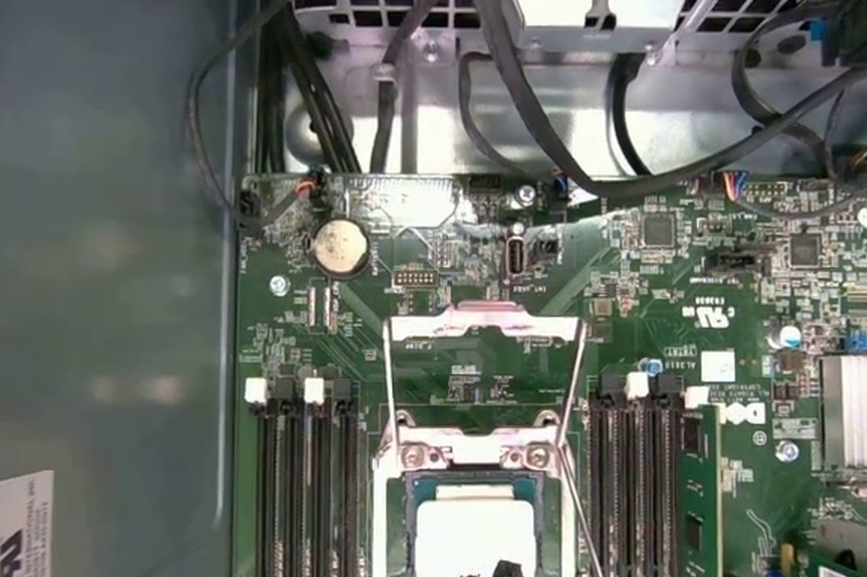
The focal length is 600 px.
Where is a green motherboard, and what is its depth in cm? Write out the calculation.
Location: (460, 346)
Edges: (237, 433), (824, 445)
Size in pixels = sqrt((824 - 237)**2 + (445 - 433)**2) = 587 px
Real size ~ 22.7 cm
Depth = focal length * real size / size in pixels = 600 * 22.7 / 587 = 23.2 cm
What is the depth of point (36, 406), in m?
0.118
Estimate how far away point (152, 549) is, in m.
0.166
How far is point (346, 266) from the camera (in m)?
0.224
